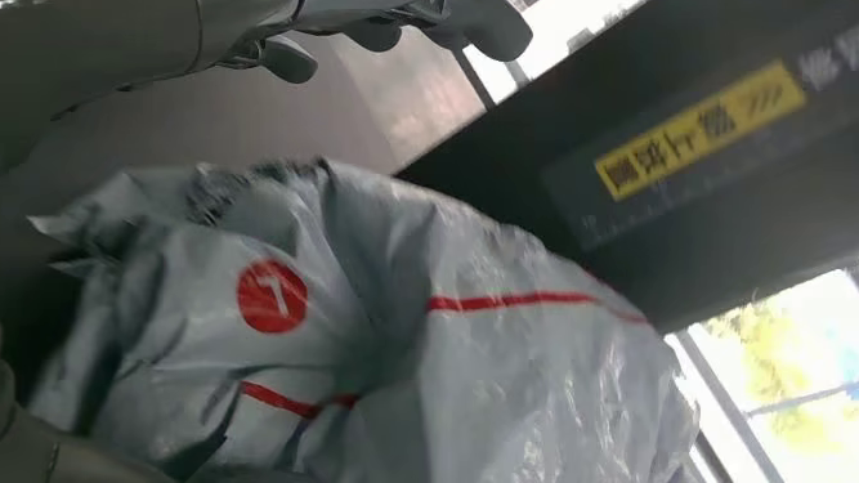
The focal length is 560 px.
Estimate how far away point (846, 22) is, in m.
0.234
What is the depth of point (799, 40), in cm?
24.3
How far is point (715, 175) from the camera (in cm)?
26.5
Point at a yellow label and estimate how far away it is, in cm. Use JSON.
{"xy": [734, 112], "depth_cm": 25.8}
